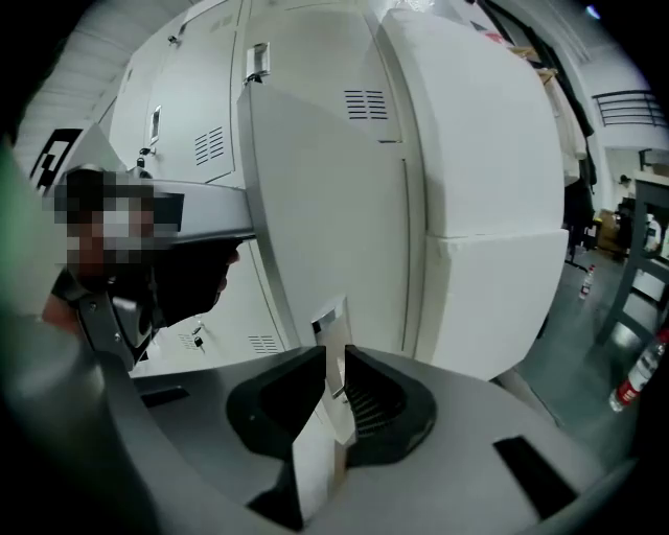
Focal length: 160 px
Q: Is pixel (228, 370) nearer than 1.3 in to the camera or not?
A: No.
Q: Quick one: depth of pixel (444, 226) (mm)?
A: About 224 mm.
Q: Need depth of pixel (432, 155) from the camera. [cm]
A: About 20.4 cm.
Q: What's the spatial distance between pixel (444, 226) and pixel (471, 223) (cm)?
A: About 5.8 cm.
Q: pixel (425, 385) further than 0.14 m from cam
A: No.
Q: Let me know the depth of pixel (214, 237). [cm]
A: About 7.4 cm.
